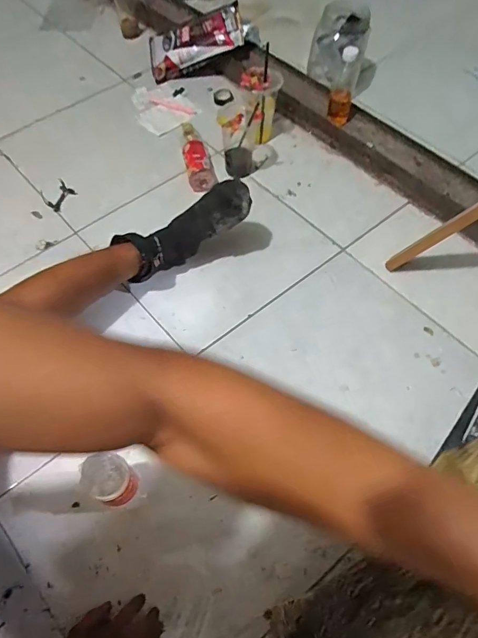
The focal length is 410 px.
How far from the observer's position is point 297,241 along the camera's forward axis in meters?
0.92

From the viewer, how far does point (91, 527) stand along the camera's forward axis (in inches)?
22.57

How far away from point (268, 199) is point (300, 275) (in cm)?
21.2

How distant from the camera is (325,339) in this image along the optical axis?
0.74 m

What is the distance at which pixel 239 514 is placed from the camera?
0.59 meters

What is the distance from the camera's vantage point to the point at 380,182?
1.01 meters

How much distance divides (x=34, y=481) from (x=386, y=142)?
41.16 inches

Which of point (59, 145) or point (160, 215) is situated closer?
point (160, 215)

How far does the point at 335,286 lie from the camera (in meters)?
0.83

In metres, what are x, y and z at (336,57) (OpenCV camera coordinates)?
(0.235, -0.633, 1.150)

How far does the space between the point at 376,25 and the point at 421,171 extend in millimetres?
791

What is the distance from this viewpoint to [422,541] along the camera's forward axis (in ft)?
0.62

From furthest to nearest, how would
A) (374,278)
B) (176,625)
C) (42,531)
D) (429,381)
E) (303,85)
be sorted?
(303,85) → (374,278) → (429,381) → (42,531) → (176,625)

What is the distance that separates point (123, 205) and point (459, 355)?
0.78 m

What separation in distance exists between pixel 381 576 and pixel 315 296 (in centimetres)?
54.7

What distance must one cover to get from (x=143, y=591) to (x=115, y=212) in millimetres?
791

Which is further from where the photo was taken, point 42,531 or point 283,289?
point 283,289

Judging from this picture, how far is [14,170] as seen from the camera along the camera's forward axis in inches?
38.89

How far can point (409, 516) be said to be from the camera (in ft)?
0.63

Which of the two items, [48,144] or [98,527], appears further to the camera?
[48,144]

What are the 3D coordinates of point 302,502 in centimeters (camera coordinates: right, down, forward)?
(3.3, 9.6, 20.3)

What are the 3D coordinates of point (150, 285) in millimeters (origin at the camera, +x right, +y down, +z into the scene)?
(-177, -60, 819)

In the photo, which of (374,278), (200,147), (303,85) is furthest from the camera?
(303,85)
